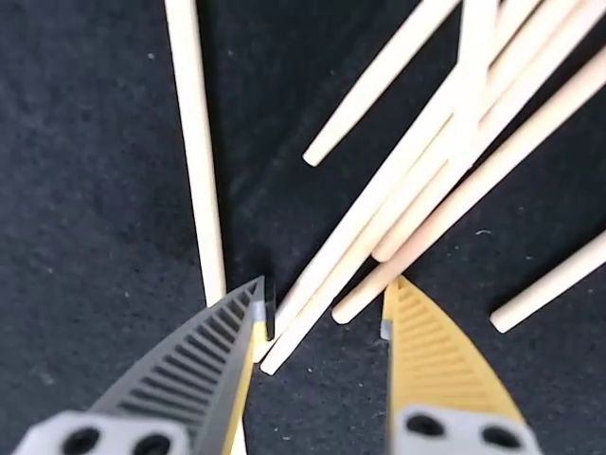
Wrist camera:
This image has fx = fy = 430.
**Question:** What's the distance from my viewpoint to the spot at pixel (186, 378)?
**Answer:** 8.8 cm

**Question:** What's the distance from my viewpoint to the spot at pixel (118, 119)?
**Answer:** 11.0 cm

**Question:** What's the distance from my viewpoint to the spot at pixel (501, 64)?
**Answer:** 9.8 cm

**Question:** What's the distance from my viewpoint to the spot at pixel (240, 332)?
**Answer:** 10.4 cm

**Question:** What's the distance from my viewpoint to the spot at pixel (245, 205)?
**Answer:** 11.8 cm

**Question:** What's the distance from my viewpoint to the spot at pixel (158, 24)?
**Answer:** 9.9 cm

